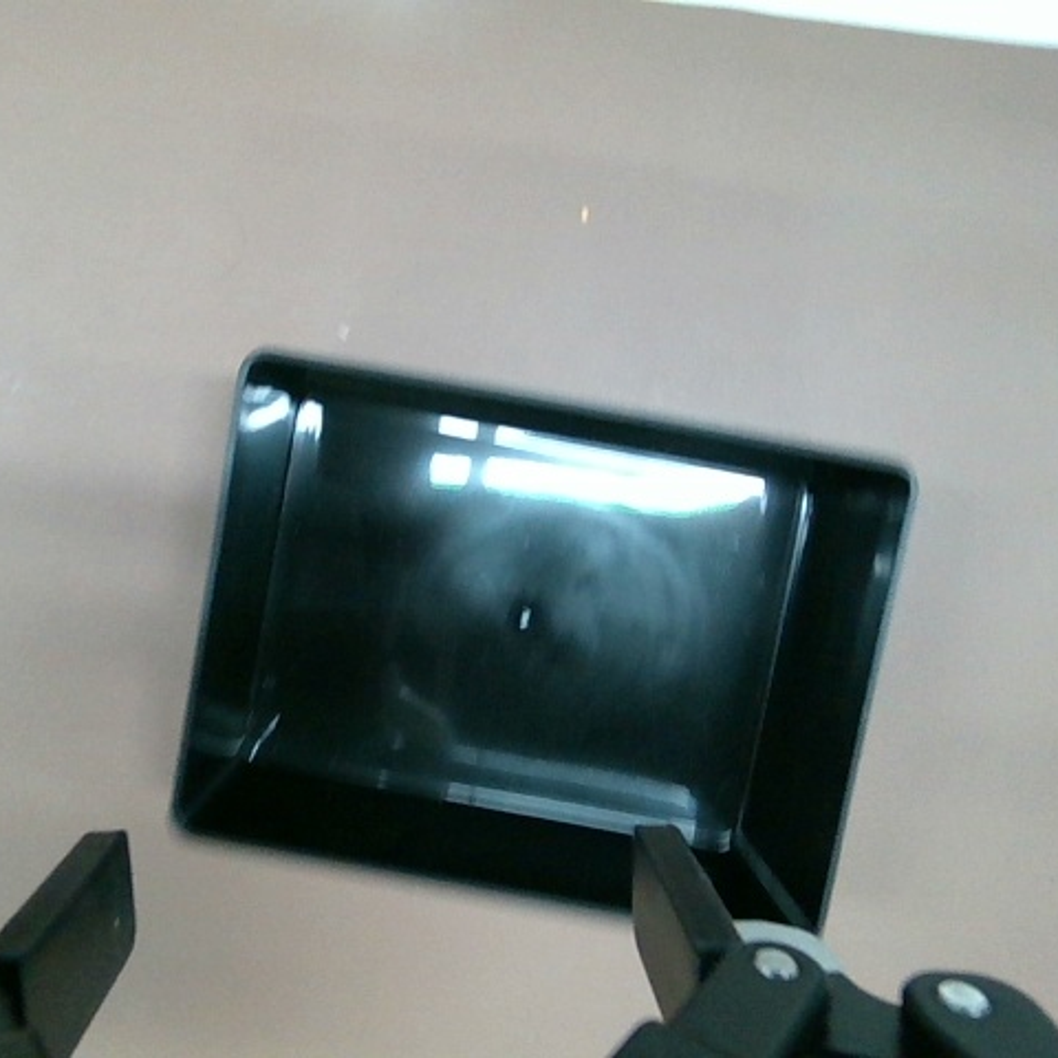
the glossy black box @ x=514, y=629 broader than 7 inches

yes

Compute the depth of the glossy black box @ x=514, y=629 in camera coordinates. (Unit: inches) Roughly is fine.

20 inches

